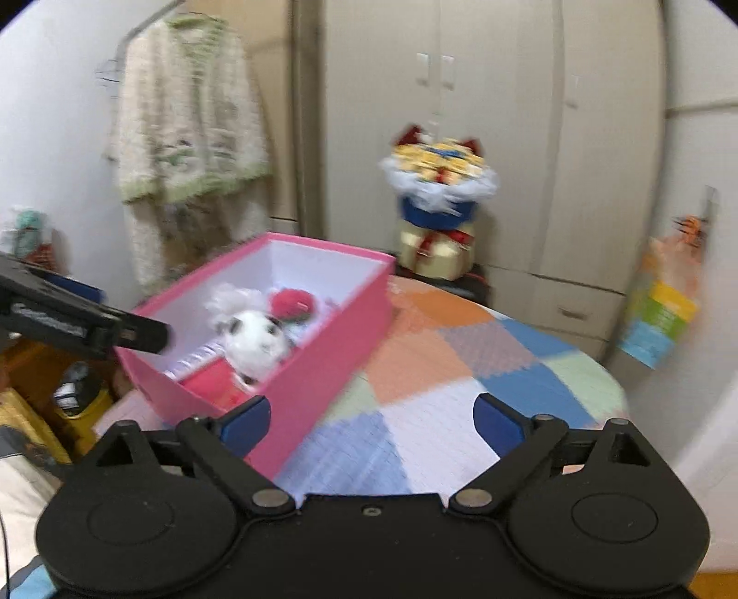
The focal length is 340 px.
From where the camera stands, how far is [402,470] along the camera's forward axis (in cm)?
30.4

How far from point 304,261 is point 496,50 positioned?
833 millimetres

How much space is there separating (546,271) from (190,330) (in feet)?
3.324

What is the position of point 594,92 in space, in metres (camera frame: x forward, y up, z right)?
(0.651, 0.651, 0.634)

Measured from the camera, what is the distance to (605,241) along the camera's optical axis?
2.866ft

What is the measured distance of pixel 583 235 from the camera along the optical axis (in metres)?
0.895

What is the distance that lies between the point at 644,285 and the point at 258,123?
128.8 cm

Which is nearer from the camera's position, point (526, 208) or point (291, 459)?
point (291, 459)

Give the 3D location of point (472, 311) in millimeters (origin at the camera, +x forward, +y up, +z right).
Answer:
(558, 18, 169)

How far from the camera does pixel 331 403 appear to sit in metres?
0.366

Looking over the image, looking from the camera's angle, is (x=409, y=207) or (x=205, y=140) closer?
(x=409, y=207)

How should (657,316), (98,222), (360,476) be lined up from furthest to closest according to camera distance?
(98,222) > (657,316) > (360,476)

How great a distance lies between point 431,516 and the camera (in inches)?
2.07

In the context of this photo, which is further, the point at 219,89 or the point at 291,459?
the point at 219,89

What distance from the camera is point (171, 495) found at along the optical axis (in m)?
0.051

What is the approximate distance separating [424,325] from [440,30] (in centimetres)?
86.9

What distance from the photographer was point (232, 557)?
42 millimetres

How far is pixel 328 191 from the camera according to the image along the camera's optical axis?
109.1cm

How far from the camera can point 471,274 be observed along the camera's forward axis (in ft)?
3.108

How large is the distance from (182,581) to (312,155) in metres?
1.357

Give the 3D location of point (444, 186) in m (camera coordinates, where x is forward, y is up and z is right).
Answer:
(0.711, 0.302, 0.164)

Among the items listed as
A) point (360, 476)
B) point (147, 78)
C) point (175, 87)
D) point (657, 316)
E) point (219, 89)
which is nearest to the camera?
point (360, 476)

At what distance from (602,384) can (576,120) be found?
0.775 metres
